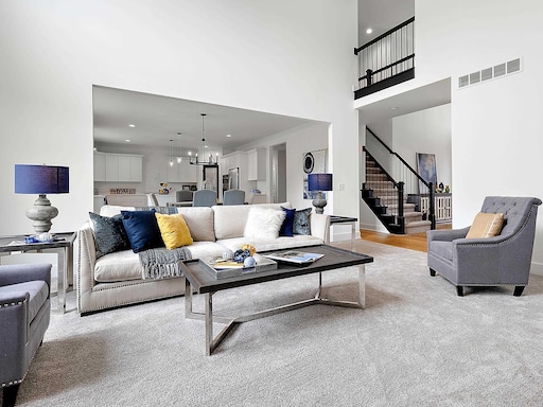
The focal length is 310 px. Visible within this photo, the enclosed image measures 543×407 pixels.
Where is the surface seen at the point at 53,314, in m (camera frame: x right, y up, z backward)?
(-1.84, -0.94, -2.78)

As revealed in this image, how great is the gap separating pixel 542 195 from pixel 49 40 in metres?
6.25

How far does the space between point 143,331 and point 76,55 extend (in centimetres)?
354

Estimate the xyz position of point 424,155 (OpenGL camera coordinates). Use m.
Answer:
(4.89, 1.54, -9.34)

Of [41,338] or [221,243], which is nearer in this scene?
[41,338]

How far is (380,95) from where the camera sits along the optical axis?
562 cm

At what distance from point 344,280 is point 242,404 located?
2.11 meters

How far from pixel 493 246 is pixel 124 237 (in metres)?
3.63

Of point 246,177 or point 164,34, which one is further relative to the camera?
point 246,177

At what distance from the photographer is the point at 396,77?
5296 millimetres

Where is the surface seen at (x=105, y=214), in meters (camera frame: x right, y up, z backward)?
(-1.84, -0.12, -3.57)

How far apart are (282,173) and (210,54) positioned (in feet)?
17.6

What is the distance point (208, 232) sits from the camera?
12.5ft

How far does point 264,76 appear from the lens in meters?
5.31

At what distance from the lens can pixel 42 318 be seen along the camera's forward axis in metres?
2.03

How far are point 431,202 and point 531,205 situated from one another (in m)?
4.97

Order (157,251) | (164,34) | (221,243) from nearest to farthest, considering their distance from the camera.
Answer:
1. (157,251)
2. (221,243)
3. (164,34)

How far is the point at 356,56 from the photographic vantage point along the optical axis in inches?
249

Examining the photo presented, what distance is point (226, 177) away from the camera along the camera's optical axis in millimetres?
11384

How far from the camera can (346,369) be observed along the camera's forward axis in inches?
70.0

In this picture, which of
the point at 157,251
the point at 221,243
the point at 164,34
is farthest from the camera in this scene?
the point at 164,34

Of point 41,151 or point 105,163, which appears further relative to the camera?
point 105,163

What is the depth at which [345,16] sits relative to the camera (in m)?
6.23
